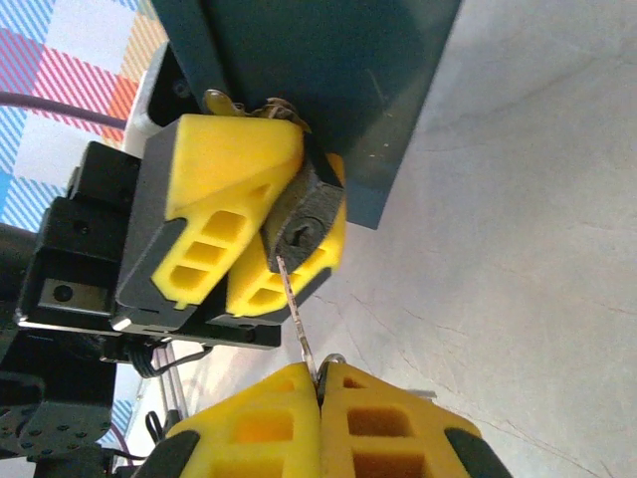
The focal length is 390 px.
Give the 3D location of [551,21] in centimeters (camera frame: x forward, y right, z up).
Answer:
(17.5, 10.7, 9.9)

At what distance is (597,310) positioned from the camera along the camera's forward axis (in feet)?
0.44

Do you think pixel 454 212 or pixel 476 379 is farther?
pixel 454 212

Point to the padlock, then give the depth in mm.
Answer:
(304, 227), 107 mm

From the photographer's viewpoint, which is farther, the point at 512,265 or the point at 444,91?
the point at 444,91

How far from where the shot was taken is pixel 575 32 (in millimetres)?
164

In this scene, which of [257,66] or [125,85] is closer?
[257,66]

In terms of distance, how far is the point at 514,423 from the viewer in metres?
0.15

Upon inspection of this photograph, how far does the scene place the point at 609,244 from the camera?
136mm

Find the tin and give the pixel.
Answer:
(328, 70)

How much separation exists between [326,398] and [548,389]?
0.11 m

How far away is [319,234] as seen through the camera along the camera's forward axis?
0.11m

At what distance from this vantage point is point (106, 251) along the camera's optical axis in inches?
5.44

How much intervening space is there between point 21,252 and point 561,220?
0.23 metres

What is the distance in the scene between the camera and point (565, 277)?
145 mm

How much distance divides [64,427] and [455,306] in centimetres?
22.1

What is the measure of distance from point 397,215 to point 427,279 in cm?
4.7

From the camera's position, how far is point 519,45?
0.19 meters

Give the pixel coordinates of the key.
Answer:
(292, 299)

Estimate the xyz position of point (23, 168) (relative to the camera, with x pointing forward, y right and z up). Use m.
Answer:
(0.528, -0.396, 0.098)
